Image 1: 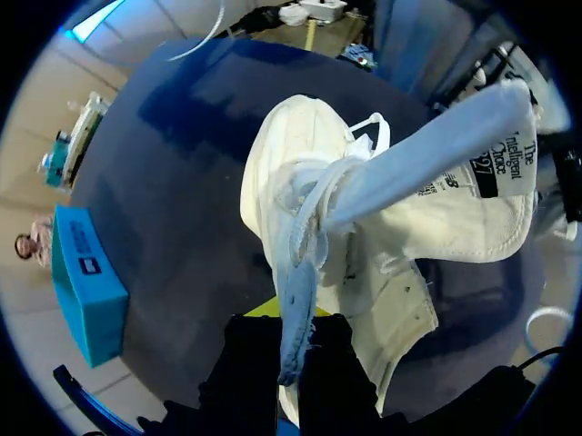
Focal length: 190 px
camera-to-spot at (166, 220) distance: 28.9 cm
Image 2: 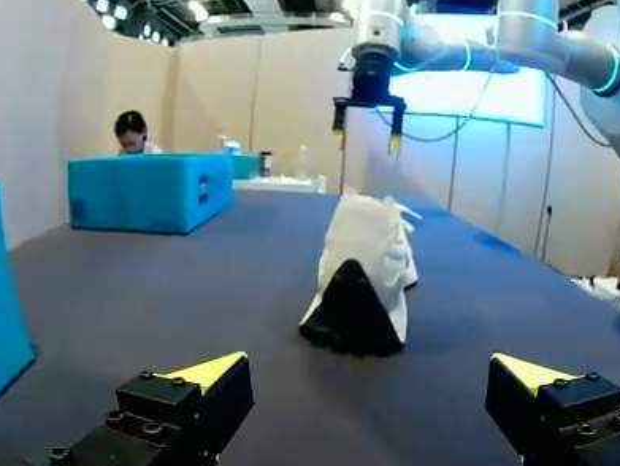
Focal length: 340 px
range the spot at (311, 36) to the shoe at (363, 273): 260.0 cm
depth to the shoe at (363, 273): 24.5 cm
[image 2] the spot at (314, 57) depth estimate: 235.0 cm
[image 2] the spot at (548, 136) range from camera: 202.7 cm
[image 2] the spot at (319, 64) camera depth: 235.1 cm
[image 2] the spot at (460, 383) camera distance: 21.4 cm
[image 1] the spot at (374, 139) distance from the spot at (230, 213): 23.6 cm
